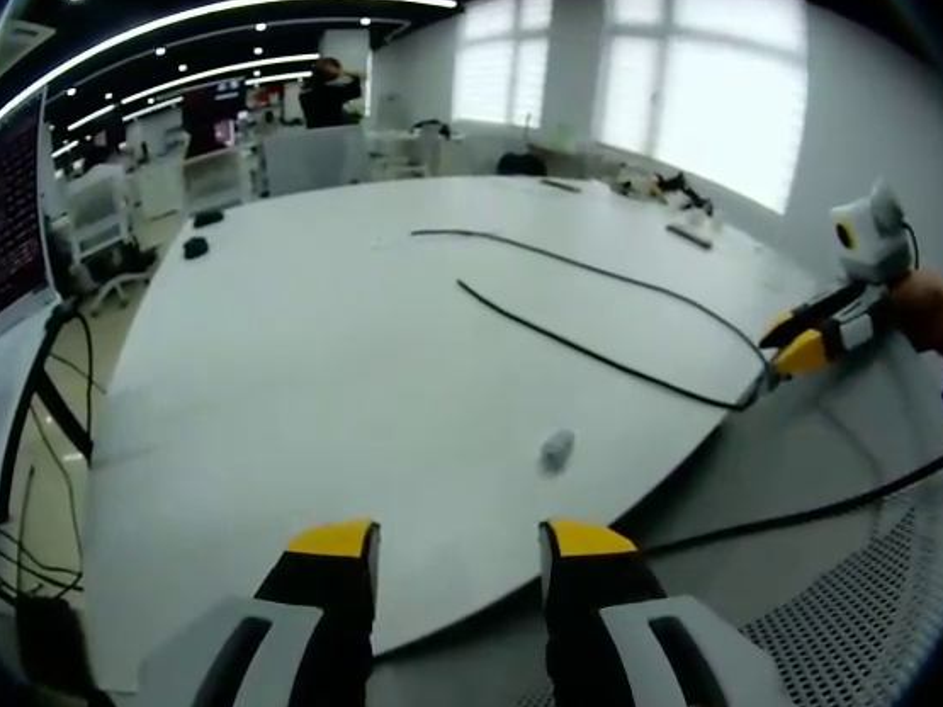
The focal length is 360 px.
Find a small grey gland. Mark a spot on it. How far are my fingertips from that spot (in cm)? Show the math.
Where the fingertips would meet: at (467, 530), depth ~ 11.6 cm
Small grey gland: at (554, 447), depth ~ 28.9 cm
Ahead = object depth - fingertip depth = 28.9 - 11.6 = 17.3 cm
Right of the fingertips ~ 7.8 cm
Down from the fingertips ~ 1.3 cm
Total distance = sqrt(ahead**2 + right**2 + down**2) = sqrt(17.3**2 + 7.8**2 + 1.3**2) = 19.0 cm
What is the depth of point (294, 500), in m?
0.244
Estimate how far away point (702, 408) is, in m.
0.350
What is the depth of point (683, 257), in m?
0.775
